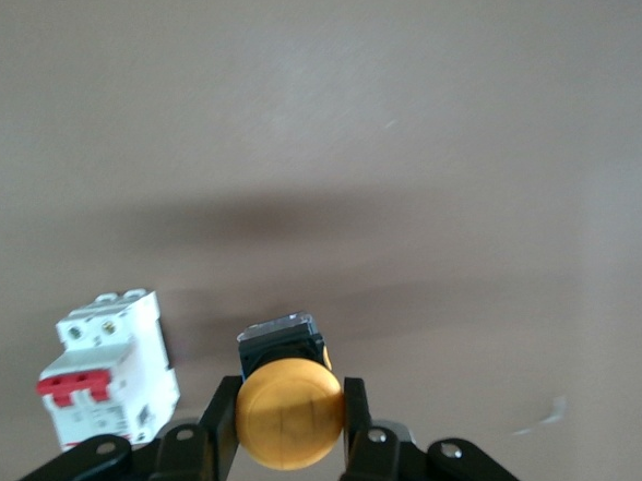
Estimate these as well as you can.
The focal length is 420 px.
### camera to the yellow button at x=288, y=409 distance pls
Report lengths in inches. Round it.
approx. 6 inches

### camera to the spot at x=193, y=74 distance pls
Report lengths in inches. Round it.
approx. 9 inches

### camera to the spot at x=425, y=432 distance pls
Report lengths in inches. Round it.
approx. 11 inches

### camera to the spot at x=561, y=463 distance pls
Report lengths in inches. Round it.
approx. 12 inches

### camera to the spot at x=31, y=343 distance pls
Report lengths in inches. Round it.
approx. 10 inches

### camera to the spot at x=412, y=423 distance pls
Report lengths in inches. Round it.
approx. 11 inches

